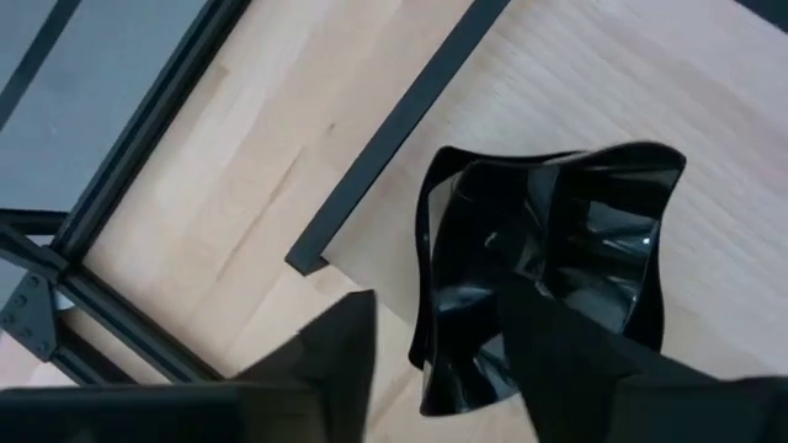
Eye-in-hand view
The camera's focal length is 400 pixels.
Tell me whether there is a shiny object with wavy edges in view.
Yes, there is a shiny object with wavy edges.
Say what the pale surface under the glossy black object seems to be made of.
The pale surface seems to be made of wood.
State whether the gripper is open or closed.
It is open.
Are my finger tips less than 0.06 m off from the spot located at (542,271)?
Yep
